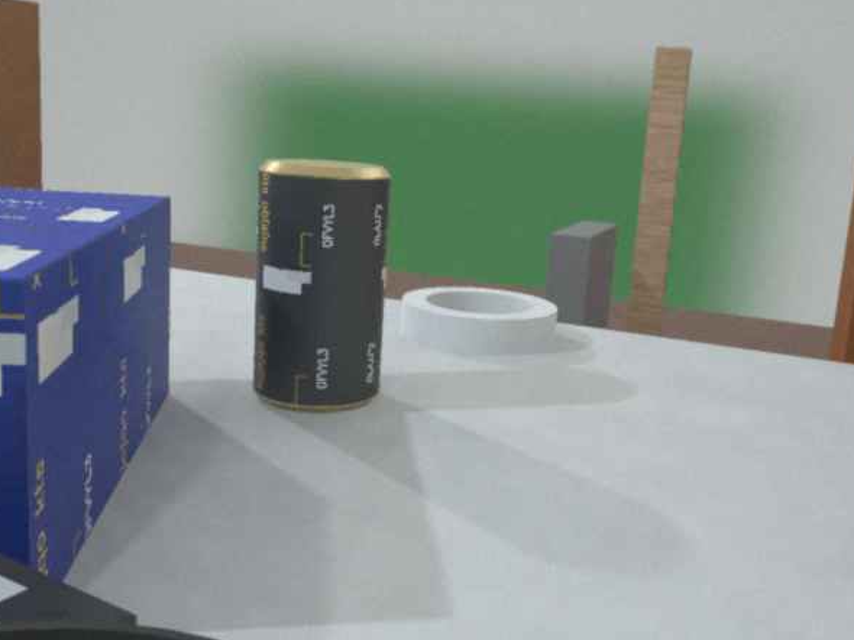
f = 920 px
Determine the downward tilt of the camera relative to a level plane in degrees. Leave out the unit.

13

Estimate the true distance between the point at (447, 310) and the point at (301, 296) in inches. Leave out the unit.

7.0

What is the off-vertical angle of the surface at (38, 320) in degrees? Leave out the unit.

0

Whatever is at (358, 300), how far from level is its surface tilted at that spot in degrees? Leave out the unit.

90

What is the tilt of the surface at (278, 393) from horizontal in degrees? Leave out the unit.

90

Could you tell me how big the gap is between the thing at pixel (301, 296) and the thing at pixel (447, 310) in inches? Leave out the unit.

3.8

